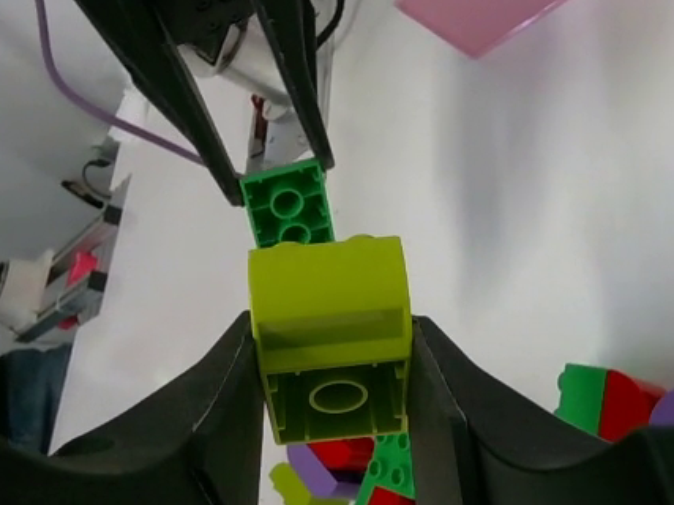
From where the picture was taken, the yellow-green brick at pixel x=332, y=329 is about 12.3 centimeters away.
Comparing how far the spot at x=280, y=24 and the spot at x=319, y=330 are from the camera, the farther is the spot at x=280, y=24.
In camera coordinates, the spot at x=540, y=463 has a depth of 6.5 centimeters.
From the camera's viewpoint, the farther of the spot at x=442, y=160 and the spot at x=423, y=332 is the spot at x=442, y=160.
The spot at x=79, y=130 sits 137.3 centimeters from the camera.
